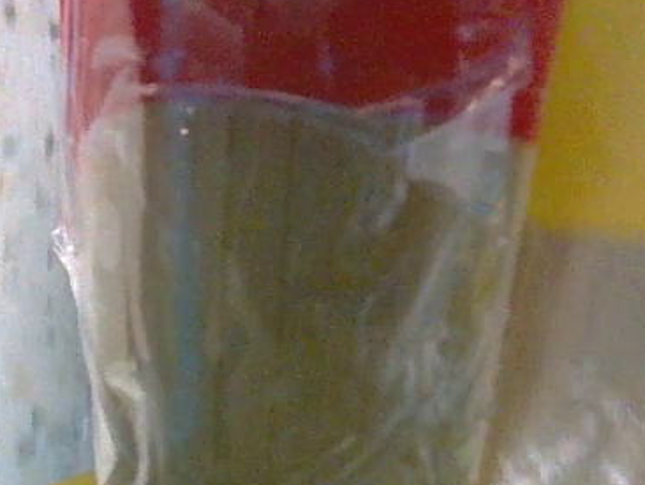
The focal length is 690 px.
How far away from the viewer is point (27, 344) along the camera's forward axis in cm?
11.2

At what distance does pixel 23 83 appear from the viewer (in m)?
0.101

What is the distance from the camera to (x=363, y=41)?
0.208 ft

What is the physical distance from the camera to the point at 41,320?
0.364ft

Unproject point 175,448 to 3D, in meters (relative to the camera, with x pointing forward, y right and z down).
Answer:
(0.057, -0.013, 0.018)

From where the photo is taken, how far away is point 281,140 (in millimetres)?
63

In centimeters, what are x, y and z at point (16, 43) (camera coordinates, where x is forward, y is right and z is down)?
(9.9, -4.6, -3.0)

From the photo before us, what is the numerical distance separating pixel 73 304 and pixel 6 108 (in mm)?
33

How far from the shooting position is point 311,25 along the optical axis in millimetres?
62

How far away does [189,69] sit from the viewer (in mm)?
60

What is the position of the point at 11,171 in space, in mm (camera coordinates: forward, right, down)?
(104, -49, -11)

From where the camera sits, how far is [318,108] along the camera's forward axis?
0.064 metres

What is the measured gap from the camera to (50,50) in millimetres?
101
